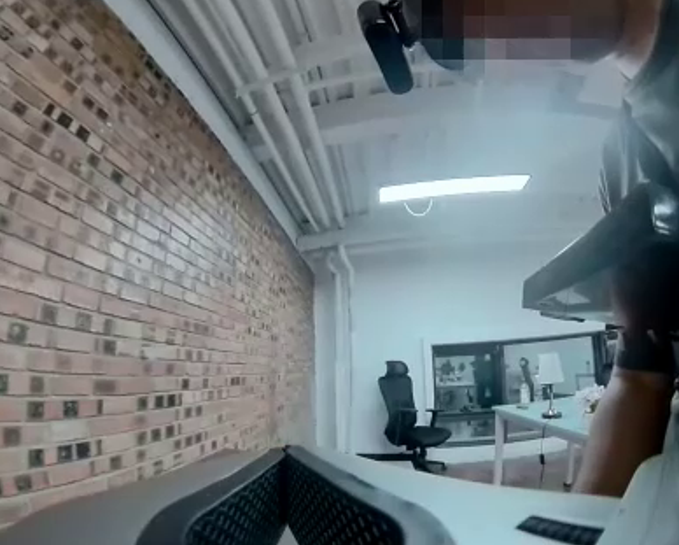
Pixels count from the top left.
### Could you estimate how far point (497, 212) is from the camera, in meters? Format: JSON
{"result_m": 2.99}

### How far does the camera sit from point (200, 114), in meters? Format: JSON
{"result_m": 1.29}

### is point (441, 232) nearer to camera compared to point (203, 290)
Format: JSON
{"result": false}

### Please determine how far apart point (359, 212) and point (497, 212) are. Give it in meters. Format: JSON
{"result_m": 1.64}

